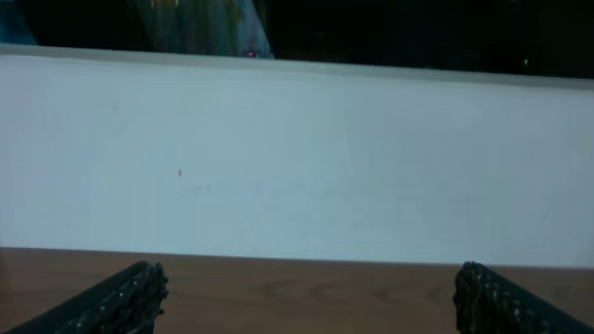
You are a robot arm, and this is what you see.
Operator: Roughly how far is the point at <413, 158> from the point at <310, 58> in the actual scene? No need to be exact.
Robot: around 268 mm
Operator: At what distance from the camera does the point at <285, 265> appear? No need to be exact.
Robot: around 641 mm
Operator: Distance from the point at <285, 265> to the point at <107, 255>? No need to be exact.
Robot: around 338 mm
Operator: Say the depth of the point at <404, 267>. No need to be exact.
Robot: around 652 mm
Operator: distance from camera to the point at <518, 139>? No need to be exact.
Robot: around 605 mm
